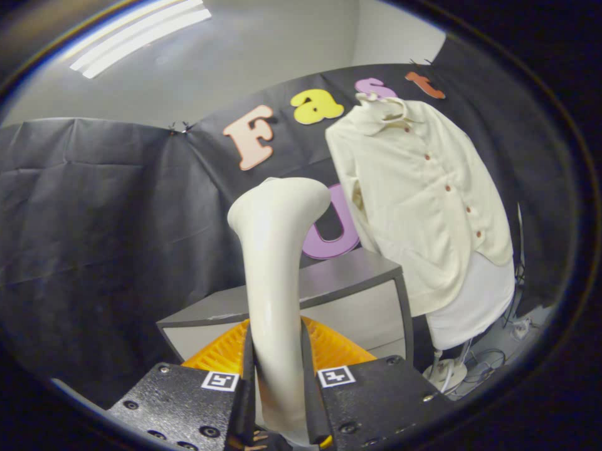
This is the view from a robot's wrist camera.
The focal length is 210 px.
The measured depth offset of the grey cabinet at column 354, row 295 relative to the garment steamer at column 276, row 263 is 6.0 inches.
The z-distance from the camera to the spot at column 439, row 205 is 16.0 inches.
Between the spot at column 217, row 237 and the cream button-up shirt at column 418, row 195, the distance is 27.3 inches.
